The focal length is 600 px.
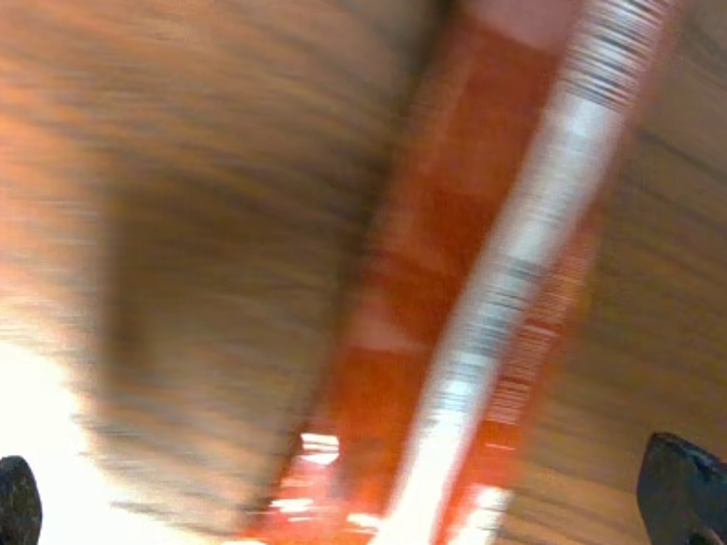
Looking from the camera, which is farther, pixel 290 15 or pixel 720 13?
pixel 720 13

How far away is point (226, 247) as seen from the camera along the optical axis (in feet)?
0.406

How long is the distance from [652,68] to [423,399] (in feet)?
0.309

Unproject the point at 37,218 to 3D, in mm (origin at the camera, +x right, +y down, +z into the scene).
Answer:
(-65, -11, 113)

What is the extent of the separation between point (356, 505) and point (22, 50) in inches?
4.52

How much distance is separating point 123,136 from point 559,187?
9.3 cm

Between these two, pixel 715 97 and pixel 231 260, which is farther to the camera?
pixel 715 97

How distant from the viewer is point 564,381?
0.484 feet

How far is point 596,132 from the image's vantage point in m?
0.135

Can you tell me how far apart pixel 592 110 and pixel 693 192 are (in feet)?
0.127

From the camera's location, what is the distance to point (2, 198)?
0.112m

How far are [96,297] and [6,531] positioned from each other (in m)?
0.050

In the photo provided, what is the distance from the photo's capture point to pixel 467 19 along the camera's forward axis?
130mm

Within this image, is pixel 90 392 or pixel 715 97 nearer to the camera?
pixel 90 392

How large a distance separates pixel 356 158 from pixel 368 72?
0.018 meters

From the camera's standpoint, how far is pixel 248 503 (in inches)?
5.12

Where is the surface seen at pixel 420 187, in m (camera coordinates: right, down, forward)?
(0.012, -0.018, 0.127)

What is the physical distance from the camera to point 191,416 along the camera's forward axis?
12.5 centimetres

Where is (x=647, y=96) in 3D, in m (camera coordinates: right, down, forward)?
(0.067, -0.042, 0.145)

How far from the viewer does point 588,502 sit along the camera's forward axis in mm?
153

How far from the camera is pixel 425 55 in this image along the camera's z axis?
131 mm
